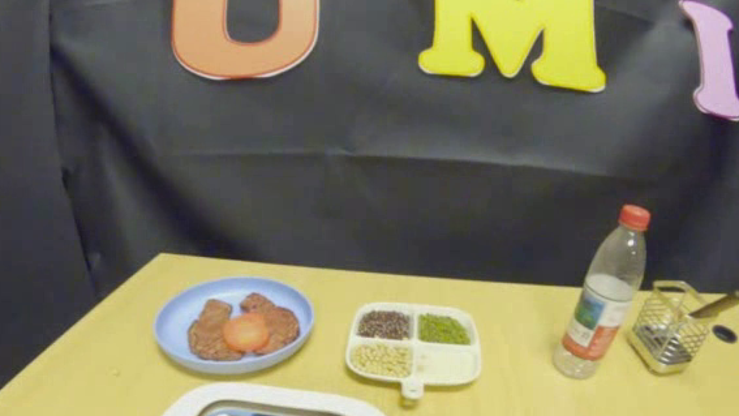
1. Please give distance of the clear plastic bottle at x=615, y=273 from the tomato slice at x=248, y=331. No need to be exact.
422 mm.
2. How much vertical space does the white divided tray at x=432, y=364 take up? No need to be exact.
16 mm.
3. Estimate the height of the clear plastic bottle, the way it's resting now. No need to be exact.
226 mm.
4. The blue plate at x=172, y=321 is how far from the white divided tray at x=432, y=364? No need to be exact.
329 mm.
